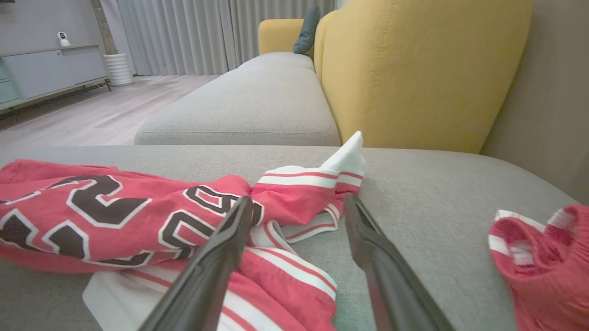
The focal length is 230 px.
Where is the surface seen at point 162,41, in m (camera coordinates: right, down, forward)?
(-1.914, -2.057, 3.199)

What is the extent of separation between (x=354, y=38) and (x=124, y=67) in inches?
135.72

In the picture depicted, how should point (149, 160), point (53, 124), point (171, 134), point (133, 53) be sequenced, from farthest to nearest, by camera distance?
point (133, 53), point (53, 124), point (171, 134), point (149, 160)

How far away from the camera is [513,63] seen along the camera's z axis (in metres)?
0.409

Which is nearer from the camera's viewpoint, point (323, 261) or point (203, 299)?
point (203, 299)

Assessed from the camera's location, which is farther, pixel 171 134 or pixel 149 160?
pixel 171 134

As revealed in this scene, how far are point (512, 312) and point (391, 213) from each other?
11.6 centimetres

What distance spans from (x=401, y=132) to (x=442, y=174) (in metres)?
0.201

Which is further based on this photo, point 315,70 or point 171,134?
point 315,70

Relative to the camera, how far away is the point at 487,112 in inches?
18.10

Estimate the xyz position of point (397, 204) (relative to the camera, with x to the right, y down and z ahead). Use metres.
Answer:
(0.112, 0.022, 0.248)

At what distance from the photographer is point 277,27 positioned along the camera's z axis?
2.328 meters

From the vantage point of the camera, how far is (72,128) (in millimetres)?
1562

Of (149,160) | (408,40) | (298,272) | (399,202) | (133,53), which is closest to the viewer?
(298,272)

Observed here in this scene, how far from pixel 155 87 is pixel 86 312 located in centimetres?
325.7

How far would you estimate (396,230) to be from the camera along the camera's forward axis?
0.217m

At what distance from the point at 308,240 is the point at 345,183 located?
78mm

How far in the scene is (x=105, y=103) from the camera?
215.2 cm

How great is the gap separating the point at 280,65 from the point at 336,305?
150.7 centimetres

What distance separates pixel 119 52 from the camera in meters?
2.879

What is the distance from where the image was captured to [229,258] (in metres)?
0.079

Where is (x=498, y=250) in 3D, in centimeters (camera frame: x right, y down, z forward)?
(16.7, 5.5, 18.1)

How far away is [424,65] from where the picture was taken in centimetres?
41.4
